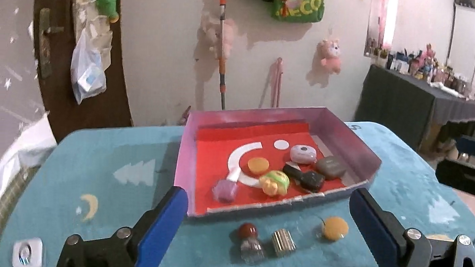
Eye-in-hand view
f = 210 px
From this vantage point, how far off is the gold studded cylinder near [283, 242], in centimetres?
Approximately 23 centimetres.
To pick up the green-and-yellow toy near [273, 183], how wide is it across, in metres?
That'd be about 0.05 metres.
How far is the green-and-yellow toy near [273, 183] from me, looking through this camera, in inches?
Somewhere near 12 inches.
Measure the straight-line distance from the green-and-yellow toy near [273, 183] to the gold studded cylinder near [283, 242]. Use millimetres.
~96 millimetres
